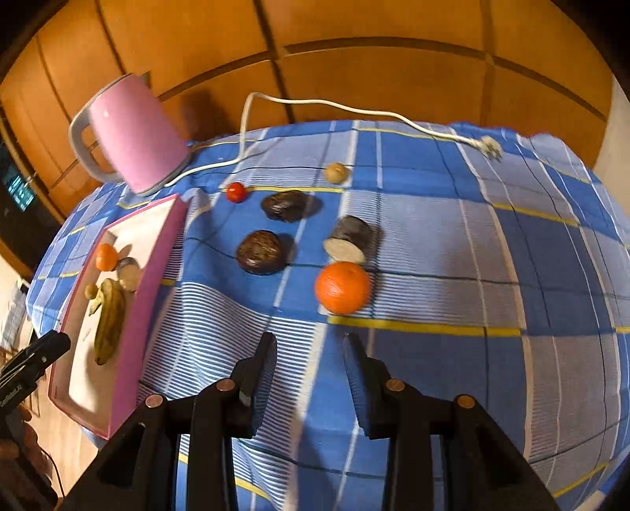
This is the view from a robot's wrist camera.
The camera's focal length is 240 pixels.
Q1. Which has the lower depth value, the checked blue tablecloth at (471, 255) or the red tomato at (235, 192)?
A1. The checked blue tablecloth is nearer the lens.

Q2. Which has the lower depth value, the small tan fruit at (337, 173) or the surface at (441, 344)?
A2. The surface at (441, 344) is nearer the lens.

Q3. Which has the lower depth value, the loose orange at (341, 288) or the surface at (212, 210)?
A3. The loose orange at (341, 288) is nearer the lens.

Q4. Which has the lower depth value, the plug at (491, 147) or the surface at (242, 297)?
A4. The surface at (242, 297) is nearer the lens.

